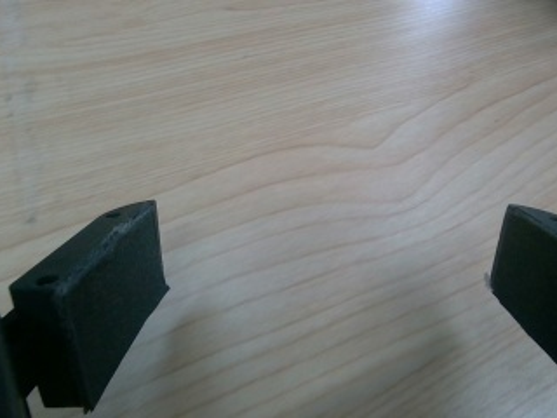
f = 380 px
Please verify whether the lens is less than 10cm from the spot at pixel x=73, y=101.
No.

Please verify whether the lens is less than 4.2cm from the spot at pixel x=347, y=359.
No.

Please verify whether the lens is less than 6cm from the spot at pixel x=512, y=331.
No.

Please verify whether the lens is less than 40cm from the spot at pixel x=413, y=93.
Yes.

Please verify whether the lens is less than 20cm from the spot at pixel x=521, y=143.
Yes.

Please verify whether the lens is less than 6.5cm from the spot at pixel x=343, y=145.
No.

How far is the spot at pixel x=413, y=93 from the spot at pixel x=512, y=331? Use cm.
Around 10.0cm.

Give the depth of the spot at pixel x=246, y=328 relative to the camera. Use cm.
Around 10.7cm.

